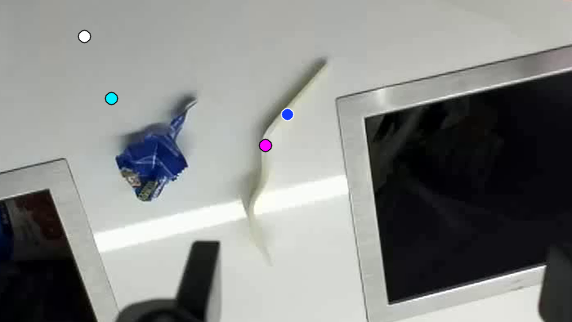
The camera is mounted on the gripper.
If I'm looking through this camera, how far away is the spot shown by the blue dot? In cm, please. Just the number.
40.5
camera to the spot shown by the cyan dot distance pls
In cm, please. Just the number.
38.2
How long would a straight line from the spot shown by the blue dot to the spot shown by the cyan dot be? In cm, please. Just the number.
11.4
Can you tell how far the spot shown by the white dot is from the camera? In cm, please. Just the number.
37.0
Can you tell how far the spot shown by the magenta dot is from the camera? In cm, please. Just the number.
40.2
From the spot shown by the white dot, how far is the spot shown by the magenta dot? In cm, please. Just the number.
13.2
